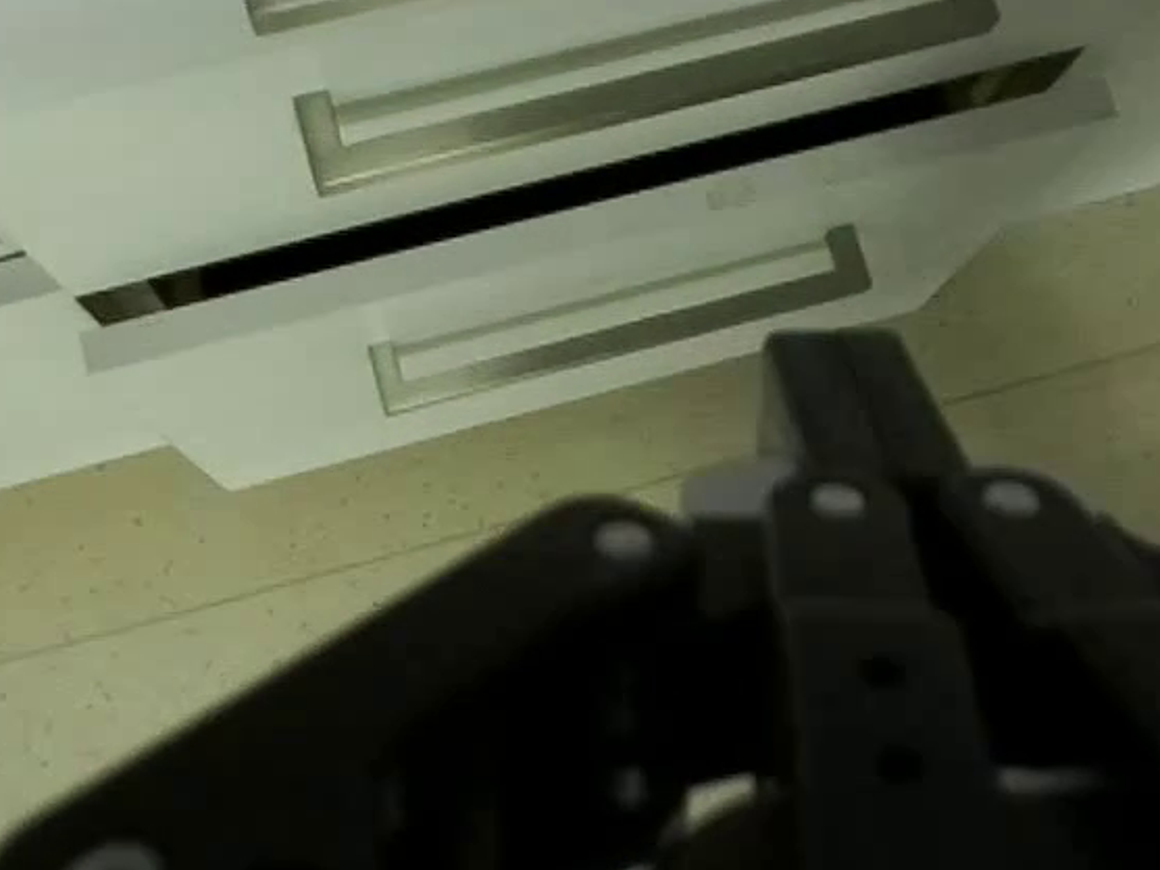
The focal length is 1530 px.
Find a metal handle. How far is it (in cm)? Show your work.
Position in the image: (840, 284)
Edge pixels: (375, 381), (863, 258)
Apparent size = √((863 − 375)² + (381 − 258)²) = 503 px
Physical size ≈ 26.4 cm
Depth = focal length × physical size ÷ apparent size = 1530 × 26.4 ÷ 503 = 80.3 cm
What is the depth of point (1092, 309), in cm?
107.9
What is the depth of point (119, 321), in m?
0.63
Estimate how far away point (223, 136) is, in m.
0.49
